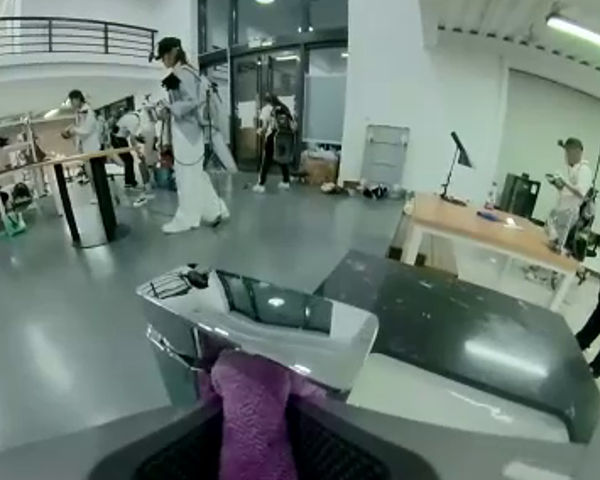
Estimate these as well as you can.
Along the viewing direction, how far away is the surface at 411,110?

3.5m.

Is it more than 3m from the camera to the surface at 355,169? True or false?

True.

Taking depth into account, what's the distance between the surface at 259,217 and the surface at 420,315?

2.4m.

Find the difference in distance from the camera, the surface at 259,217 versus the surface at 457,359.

2.4m.

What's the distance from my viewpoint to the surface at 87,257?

1.6m.

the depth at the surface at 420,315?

0.4m.

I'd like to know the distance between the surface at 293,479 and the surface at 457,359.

0.3m.

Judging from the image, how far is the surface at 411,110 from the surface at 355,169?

1.2m.

